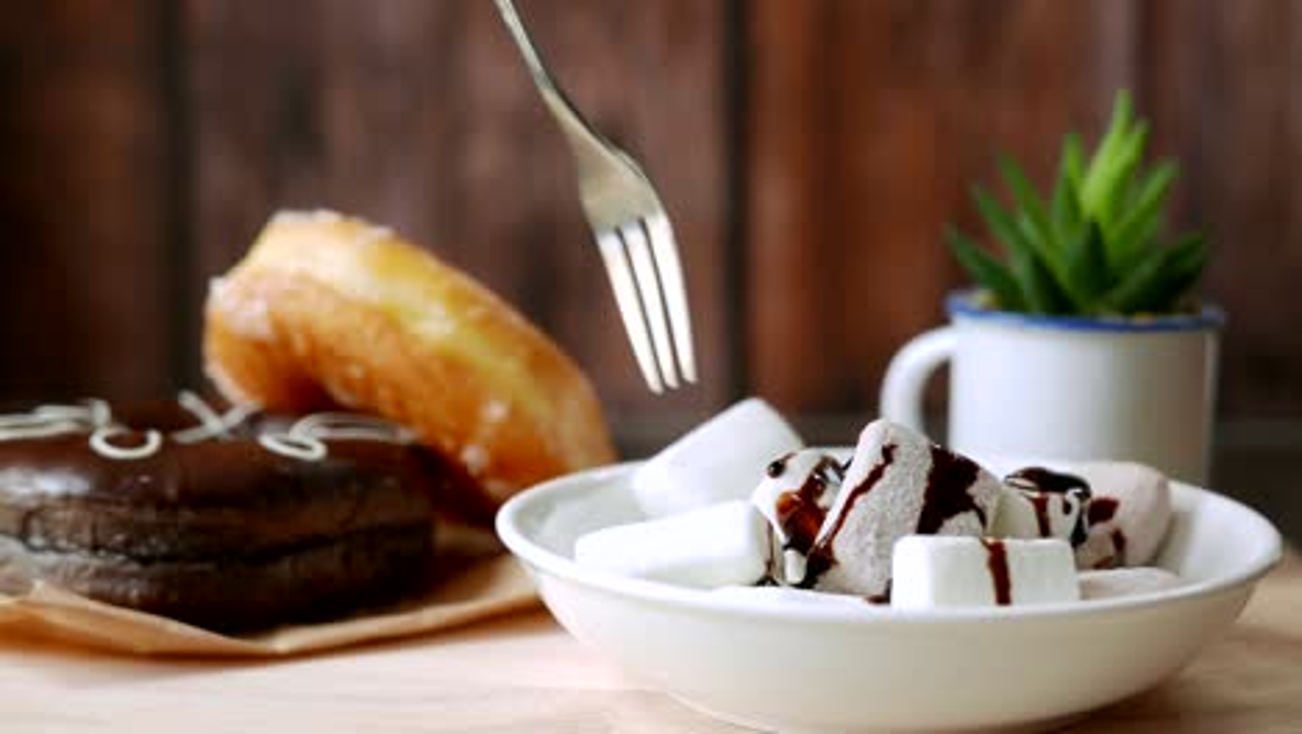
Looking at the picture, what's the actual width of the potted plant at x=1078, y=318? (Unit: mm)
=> Around 96 millimetres
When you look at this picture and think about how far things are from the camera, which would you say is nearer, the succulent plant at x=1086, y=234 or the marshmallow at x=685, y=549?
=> The marshmallow
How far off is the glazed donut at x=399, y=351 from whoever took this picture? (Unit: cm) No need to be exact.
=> Around 73 centimetres
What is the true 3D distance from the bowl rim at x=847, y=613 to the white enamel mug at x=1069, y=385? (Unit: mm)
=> Around 202 millimetres
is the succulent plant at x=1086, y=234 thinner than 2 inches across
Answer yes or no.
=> No
